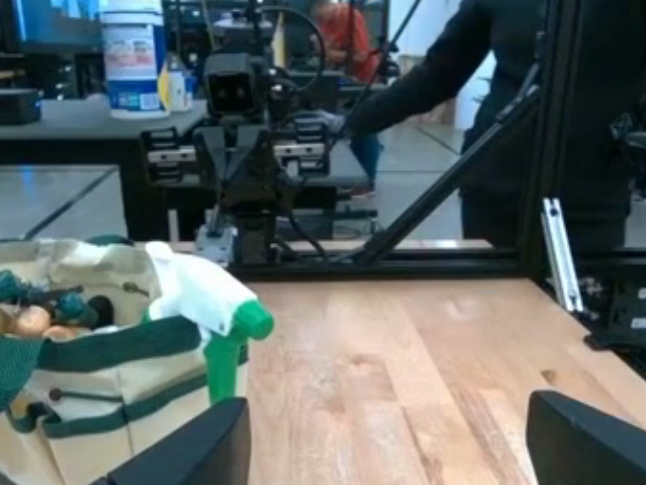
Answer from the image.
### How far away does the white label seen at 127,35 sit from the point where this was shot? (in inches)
41.3 inches

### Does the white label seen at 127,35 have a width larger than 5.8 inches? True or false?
false

